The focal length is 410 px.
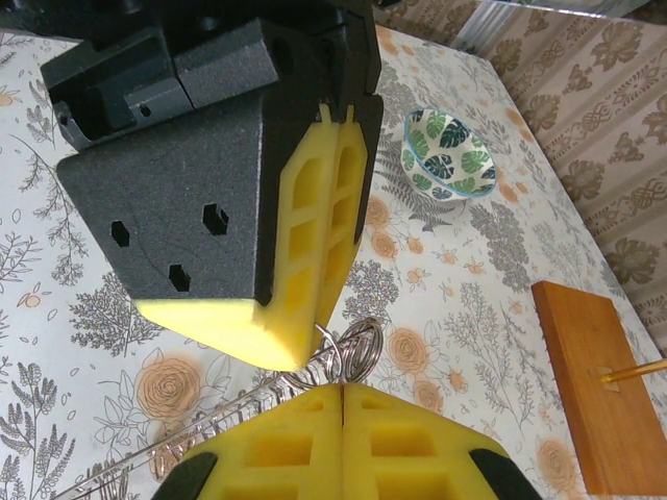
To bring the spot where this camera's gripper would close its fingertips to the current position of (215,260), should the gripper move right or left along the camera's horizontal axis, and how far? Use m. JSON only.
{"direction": "left", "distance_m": 0.023}

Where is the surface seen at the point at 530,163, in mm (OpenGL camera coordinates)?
(301, 134, -626)

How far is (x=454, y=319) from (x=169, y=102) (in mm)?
368

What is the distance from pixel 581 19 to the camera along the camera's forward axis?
0.63 metres

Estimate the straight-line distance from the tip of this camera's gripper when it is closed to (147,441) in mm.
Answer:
205

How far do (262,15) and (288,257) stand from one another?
0.04m

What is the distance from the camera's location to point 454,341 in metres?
0.38

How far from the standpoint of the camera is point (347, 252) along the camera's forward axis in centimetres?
11.0

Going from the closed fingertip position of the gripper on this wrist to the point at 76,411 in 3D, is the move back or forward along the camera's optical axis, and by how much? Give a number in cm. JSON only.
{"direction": "forward", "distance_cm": 14.1}

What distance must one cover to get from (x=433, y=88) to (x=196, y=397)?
539 millimetres

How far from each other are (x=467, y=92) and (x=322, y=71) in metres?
0.65

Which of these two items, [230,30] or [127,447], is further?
[127,447]

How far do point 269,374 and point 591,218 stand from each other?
55.8 centimetres

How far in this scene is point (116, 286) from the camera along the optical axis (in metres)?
0.28

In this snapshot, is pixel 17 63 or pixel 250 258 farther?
pixel 17 63

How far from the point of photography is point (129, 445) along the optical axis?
23.8 centimetres

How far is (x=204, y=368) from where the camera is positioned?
0.28 meters

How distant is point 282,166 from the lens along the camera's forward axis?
0.07 m

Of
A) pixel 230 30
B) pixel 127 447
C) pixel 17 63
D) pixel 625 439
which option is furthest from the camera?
pixel 625 439

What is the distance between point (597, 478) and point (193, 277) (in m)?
0.43

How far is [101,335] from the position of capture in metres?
0.26

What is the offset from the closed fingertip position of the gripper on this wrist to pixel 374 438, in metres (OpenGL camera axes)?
(0.005, 0.003, 0.023)

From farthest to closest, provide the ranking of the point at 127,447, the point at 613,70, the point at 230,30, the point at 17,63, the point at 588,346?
the point at 613,70 → the point at 588,346 → the point at 17,63 → the point at 127,447 → the point at 230,30

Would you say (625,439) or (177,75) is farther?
(625,439)

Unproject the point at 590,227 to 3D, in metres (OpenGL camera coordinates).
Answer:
(0.387, 0.034, -0.615)

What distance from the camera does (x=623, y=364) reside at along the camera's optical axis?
17.65 inches

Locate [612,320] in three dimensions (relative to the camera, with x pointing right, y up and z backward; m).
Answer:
(0.329, -0.084, -0.481)
